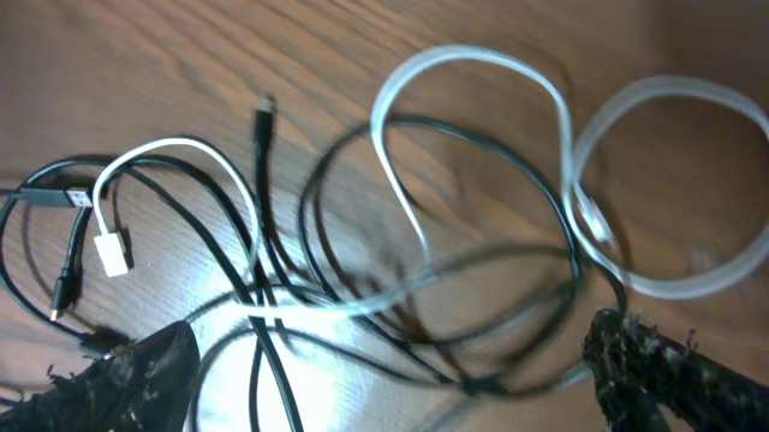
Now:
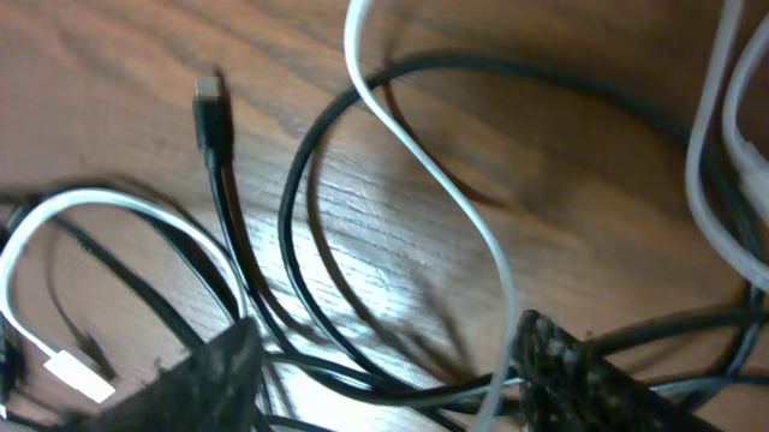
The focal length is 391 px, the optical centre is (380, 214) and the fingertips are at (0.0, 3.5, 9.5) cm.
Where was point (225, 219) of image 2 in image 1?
[259, 191]
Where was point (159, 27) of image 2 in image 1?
[243, 69]
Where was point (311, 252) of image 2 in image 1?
[312, 223]
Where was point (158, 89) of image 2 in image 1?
[234, 106]
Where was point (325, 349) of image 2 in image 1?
[310, 287]
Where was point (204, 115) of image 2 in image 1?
[260, 125]
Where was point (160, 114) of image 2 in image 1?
[232, 122]
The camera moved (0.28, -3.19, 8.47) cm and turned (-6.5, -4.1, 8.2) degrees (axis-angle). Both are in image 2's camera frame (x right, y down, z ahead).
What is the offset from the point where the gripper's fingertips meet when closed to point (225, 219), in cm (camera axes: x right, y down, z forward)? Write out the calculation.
Match in image 1: (259, 191)
Lens distortion: small
With the camera's turn undone = (259, 191) rotated by (6.5, 4.1, -8.2) degrees = (283, 163)
Disparity in x = 283 - 225 = 58 px
Pixels from centre = 283 - 380 = -97 px
Depth = (focal length * move right - pixels from centre * move ahead) / disparity = (391 * 0.28 - (-97) * 8.47) / 58 = (109.48 - (-821.59)) / 58 = 931.07 / 58 = 16.1 cm
Right of the camera = (x - centre x) * depth / focal length = (225 - 380) * 16.1 / 391 = -6.4 cm
Down from the camera = (y - centre y) * depth / focal length = (219 - 214) * 16.1 / 391 = 0.2 cm
Offset = (right, down, depth) - fingertips = (-6.4, 0.2, 16.1) - (0.0, 3.5, 9.5) = (-6.4, -3.3, 6.6) cm
Would closing now pinch that exact spot? no
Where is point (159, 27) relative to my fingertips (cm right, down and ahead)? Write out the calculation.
Match in image 1: (243, 69)
Lens distortion: small
With the camera's turn undone = (243, 69) rotated by (6.5, 4.1, -8.2) degrees = (245, 41)
Disparity in x = 245 - 159 = 86 px
Pixels from centre = 245 - 380 = -135 px
Depth = (focal length * move right - pixels from centre * move ahead) / disparity = (391 * 0.28 - (-135) * 8.47) / 86 = (109.48 - (-1143.45)) / 86 = 1252.93 / 86 = 14.6 cm
Right of the camera = (x - centre x) * depth / focal length = (159 - 380) * 14.6 / 391 = -8.3 cm
Down from the camera = (y - centre y) * depth / focal length = (27 - 214) * 14.6 / 391 = -7.0 cm
Offset = (right, down, depth) - fingertips = (-8.3, -7.0, 14.6) - (0.0, 3.5, 9.5) = (-8.3, -10.5, 5.1) cm
Would closing now pinch that exact spot? no
